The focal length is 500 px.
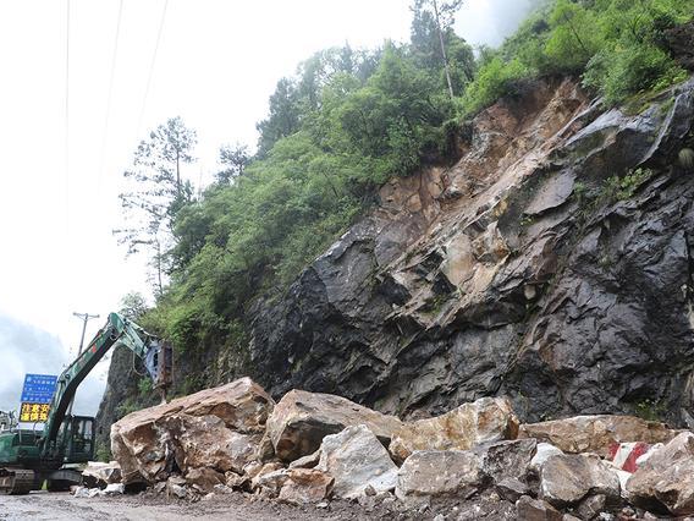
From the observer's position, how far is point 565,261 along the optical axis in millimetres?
11048

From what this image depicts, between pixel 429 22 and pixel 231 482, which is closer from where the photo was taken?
pixel 231 482

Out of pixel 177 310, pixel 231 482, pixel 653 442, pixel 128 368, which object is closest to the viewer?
pixel 653 442

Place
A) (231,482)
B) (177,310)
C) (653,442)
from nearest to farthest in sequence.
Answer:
(653,442) < (231,482) < (177,310)

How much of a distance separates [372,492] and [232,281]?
15.3 m

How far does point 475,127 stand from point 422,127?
76.9 inches

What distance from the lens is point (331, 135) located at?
2062 cm

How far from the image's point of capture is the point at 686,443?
503cm

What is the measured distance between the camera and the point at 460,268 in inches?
519

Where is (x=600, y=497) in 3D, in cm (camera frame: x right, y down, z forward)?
(261, 243, 507)

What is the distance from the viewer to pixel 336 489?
7.72 meters

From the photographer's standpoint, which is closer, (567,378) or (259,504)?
(259,504)

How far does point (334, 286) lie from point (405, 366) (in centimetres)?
373

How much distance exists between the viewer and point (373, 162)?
18.5 meters

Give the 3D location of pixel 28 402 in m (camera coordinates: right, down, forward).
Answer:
(-16.49, 7.38, 26.42)

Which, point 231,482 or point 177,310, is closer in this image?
point 231,482

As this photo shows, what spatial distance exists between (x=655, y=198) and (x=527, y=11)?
52520mm

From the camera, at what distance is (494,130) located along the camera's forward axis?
16595 mm

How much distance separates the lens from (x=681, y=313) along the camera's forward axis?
8.99 metres

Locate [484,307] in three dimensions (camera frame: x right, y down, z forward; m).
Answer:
(3.27, 1.12, 11.80)

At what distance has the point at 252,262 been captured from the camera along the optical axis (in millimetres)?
20875

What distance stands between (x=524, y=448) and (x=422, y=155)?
13002 millimetres

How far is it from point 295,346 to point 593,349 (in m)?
9.51
